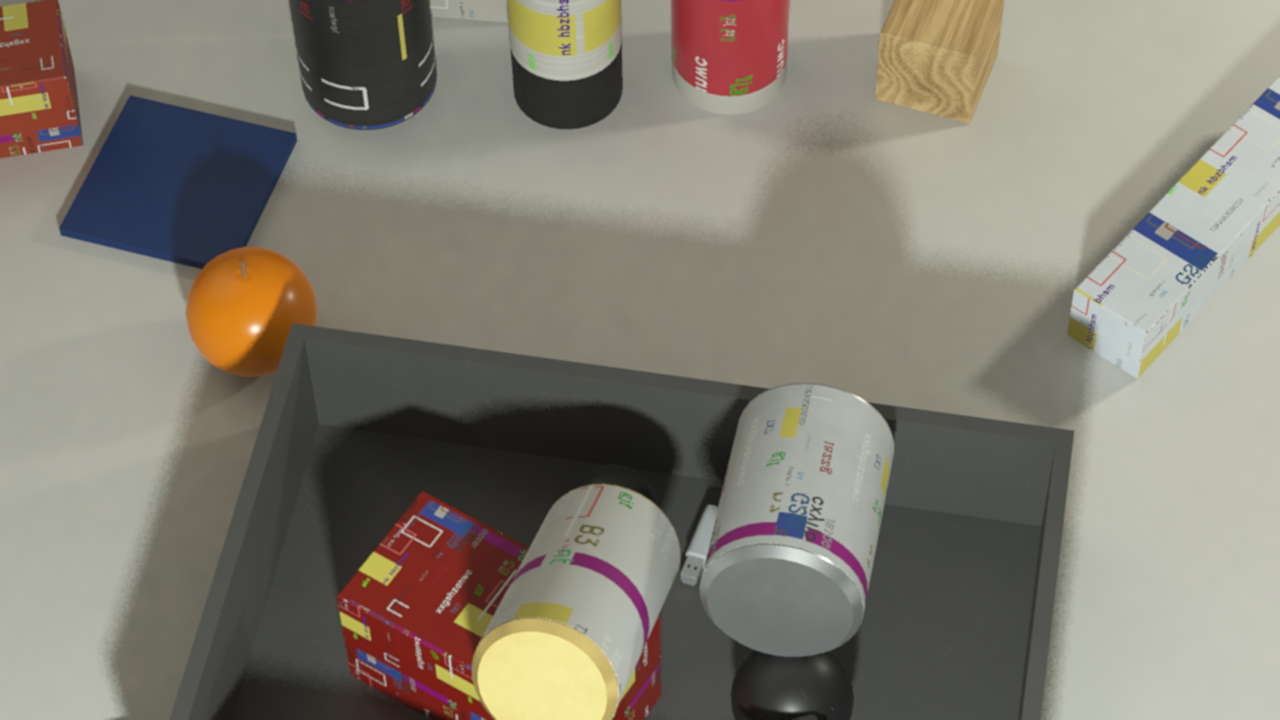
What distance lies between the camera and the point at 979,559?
1492 mm

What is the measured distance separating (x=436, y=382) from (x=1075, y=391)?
12.78 inches

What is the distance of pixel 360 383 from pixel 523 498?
9.8 centimetres

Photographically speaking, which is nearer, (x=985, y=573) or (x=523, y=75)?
(x=985, y=573)

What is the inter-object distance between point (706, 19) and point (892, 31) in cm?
10.1

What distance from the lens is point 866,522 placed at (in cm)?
138.0

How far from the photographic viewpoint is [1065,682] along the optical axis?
145.4cm

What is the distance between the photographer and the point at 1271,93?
5.310 feet

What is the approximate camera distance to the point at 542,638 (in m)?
1.315

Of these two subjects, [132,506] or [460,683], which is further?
[132,506]

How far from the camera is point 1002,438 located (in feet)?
4.757

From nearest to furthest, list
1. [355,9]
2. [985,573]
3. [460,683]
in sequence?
[460,683] → [985,573] → [355,9]

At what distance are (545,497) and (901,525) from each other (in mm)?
176

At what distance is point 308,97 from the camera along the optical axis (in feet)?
5.457

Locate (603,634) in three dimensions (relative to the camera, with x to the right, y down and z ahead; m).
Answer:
(-0.016, 0.118, 1.323)

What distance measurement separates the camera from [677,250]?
161.2 cm

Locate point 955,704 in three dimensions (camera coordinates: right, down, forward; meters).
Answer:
(0.148, 0.162, 1.444)
